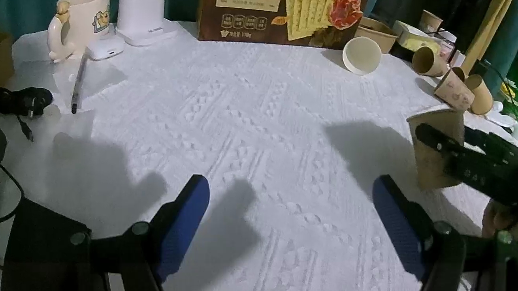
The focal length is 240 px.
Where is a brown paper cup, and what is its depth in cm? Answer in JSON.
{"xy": [451, 89], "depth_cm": 43.3}
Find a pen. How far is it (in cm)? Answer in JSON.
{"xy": [85, 57], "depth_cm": 25.3}
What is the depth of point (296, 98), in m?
0.328
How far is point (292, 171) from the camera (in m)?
0.227
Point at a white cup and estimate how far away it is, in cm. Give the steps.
Position in the image: (362, 52)
Edges: (345, 45), (378, 65)
Size in pixels = √((378 - 345)² + (65 - 45)²) = 39 px
Real size ≈ 7.2 cm
Depth = focal length · real size / size in pixels = 240 · 7.2 / 39 = 44.3 cm
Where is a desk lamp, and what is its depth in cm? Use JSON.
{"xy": [142, 25], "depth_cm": 33.5}
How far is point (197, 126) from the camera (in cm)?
23.8
